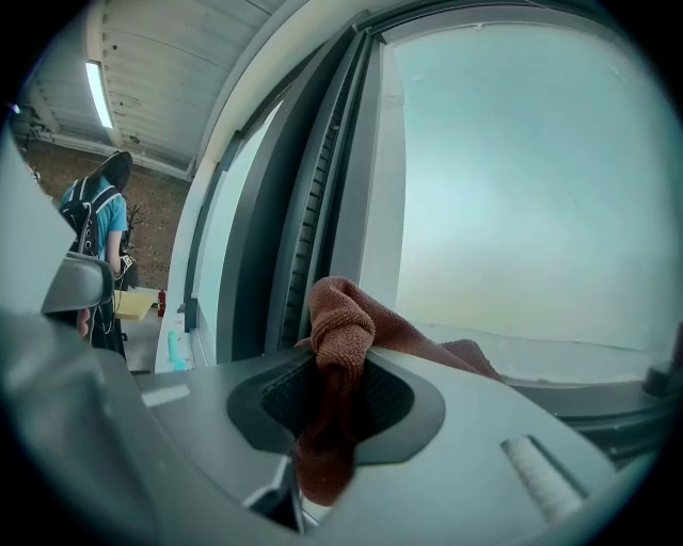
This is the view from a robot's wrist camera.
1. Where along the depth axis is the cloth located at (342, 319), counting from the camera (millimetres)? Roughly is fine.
I'd say 89 millimetres.
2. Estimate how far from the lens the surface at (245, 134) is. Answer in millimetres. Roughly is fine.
It's 1276 millimetres away.
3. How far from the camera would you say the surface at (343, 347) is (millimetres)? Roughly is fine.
It's 78 millimetres away.
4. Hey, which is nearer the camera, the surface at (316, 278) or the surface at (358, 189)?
The surface at (316, 278) is nearer the lens.
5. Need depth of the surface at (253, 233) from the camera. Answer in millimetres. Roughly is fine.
Somewhere near 136 millimetres.
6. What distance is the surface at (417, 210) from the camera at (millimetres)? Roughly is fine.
The depth is 156 millimetres.
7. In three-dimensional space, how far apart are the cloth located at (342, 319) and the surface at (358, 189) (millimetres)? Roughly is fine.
Estimated: 147 millimetres.
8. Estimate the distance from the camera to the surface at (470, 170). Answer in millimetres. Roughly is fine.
The surface at (470, 170) sits about 124 millimetres away.
